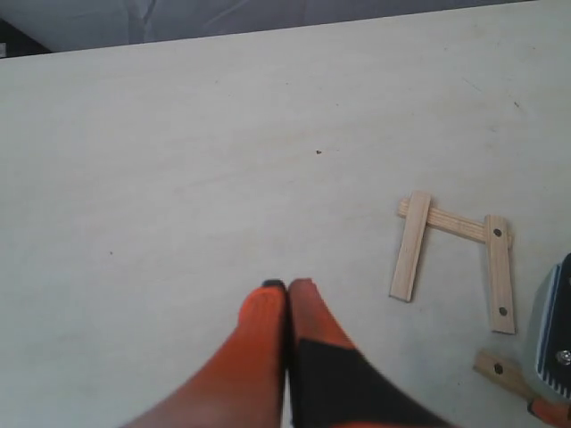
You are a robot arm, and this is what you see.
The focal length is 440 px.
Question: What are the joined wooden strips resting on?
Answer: the pale tabletop

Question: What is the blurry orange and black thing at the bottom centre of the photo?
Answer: It appears to be part of the gripper, close to the camera.

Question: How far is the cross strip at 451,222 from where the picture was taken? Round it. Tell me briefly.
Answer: In this image, the depth of the cross strip at 451,222 is roughly 43 centimetres.

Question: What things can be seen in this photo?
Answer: pale tabletop, joined wooden strips, another wooden piece, black-and-grey object, blurry orange-and-black gripper

